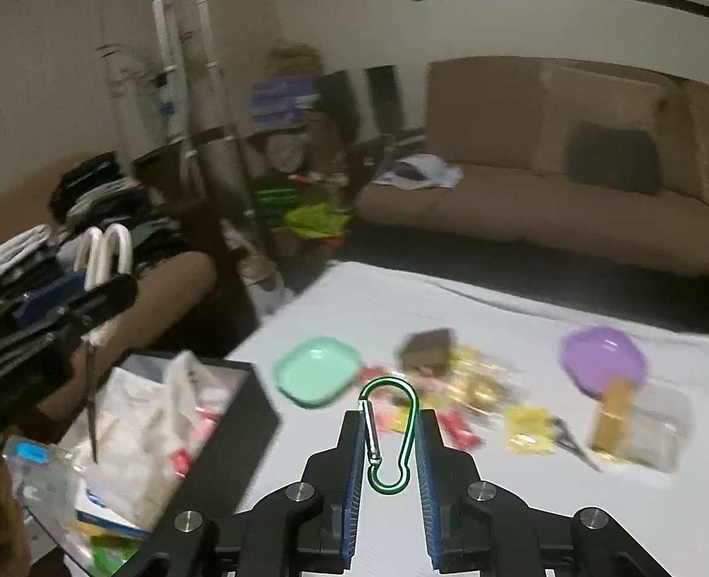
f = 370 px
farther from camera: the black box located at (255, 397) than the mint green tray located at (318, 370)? No
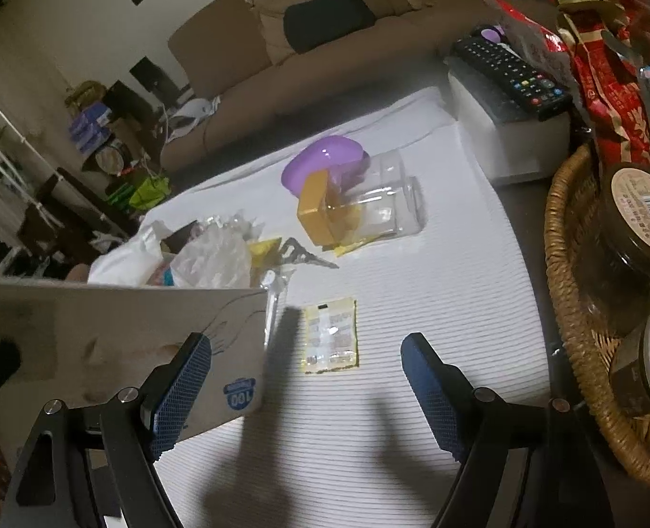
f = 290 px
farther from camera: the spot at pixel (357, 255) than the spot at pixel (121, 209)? No
